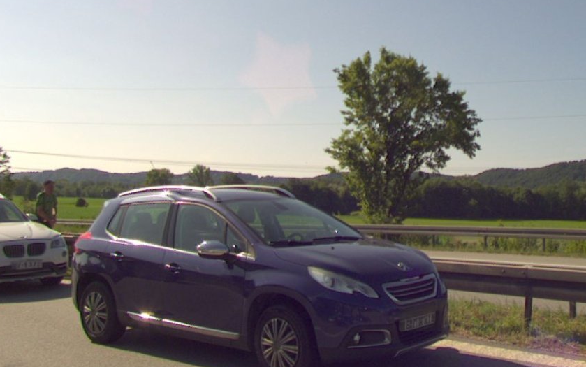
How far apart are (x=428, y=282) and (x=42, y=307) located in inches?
238

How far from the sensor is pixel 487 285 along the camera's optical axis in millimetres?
7101

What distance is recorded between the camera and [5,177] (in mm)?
68018

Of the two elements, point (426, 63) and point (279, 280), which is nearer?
point (279, 280)

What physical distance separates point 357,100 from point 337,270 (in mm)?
25528

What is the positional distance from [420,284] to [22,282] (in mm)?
7289

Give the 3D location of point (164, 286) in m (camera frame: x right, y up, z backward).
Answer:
(-1.14, -0.90, -6.32)

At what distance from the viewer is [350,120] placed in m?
33.1

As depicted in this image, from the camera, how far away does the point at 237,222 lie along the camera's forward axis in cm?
590

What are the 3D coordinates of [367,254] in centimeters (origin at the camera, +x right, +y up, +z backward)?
(60, -55, -554)

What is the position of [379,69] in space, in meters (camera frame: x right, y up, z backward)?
(4.12, 5.20, -32.59)

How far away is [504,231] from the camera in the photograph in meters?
21.3

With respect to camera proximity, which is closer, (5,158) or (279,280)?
(279,280)

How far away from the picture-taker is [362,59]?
101ft

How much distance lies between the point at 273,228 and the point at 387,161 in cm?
2356

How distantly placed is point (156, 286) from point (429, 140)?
23.1 meters

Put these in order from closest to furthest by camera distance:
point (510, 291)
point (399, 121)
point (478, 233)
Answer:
point (510, 291) → point (478, 233) → point (399, 121)

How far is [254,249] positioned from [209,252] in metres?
0.37

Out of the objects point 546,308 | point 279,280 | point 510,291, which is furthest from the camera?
point 546,308

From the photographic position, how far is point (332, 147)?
3045 cm

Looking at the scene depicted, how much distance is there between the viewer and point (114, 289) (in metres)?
6.86

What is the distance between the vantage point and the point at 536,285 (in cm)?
684

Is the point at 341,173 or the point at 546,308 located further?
the point at 341,173
